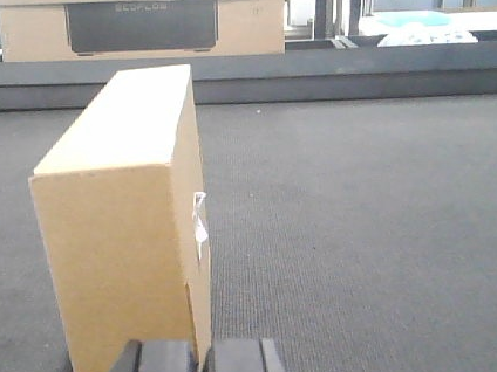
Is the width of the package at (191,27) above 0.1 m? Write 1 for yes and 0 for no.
0
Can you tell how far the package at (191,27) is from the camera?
0.96 m
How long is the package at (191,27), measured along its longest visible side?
0.48 m
